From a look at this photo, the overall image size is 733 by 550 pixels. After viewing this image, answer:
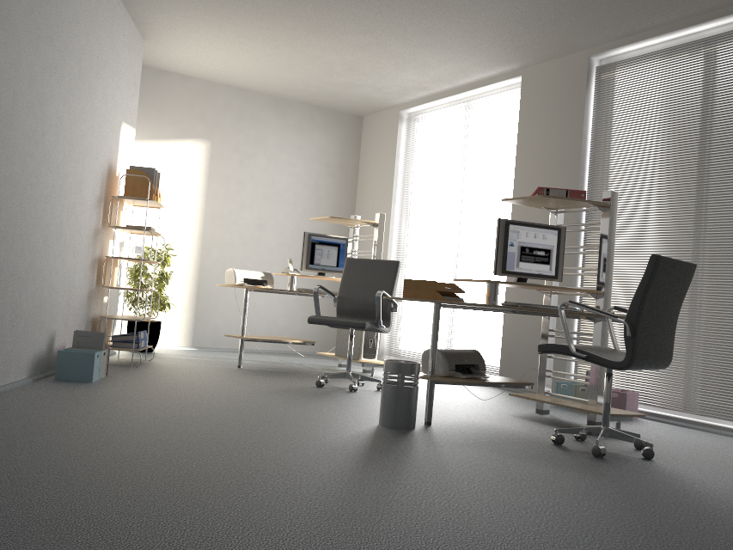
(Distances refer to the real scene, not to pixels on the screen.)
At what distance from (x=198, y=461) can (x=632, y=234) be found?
4.23m

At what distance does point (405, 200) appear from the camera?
8.84 m

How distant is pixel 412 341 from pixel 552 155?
2795 millimetres

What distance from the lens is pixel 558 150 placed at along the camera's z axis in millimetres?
6688

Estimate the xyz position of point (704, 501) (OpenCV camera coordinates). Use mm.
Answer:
(1366, 916, 3116)

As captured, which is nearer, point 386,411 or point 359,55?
point 386,411

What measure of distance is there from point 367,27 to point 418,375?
3.39 metres

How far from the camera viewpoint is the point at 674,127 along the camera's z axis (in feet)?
19.0

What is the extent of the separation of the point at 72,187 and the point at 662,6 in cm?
442

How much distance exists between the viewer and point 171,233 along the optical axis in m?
8.24

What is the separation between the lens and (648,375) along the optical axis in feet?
19.0

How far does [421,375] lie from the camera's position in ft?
14.8

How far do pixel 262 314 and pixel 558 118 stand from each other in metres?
4.03

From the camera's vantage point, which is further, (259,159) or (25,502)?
(259,159)

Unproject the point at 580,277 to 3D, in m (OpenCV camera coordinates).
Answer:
(1.81, 0.02, 6.48)

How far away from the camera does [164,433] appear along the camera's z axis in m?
3.53

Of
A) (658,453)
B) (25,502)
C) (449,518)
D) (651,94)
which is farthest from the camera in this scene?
(651,94)

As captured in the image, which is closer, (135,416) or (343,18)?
(135,416)

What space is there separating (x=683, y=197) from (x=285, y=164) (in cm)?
471

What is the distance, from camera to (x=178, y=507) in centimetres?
238

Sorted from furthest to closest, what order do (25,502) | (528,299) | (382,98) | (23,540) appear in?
1. (382,98)
2. (528,299)
3. (25,502)
4. (23,540)

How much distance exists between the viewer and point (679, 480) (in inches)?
137

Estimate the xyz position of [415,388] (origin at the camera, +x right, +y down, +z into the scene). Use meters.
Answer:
(0.27, 0.63, 4.28)
